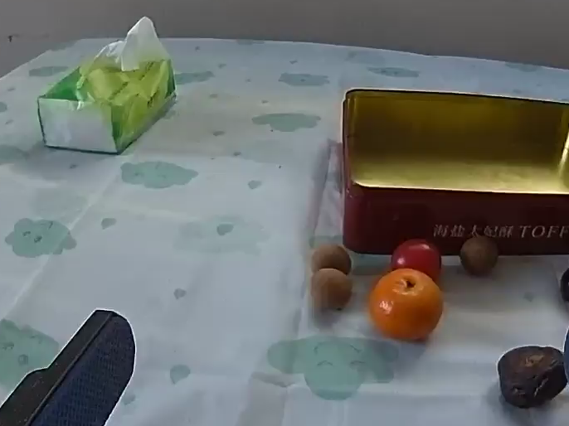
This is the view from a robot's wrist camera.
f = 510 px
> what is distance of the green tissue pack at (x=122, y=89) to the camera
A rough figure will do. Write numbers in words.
Forty-five centimetres.
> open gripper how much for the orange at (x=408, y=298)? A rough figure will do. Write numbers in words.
Four centimetres.
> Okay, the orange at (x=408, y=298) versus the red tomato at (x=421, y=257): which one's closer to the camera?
The orange.
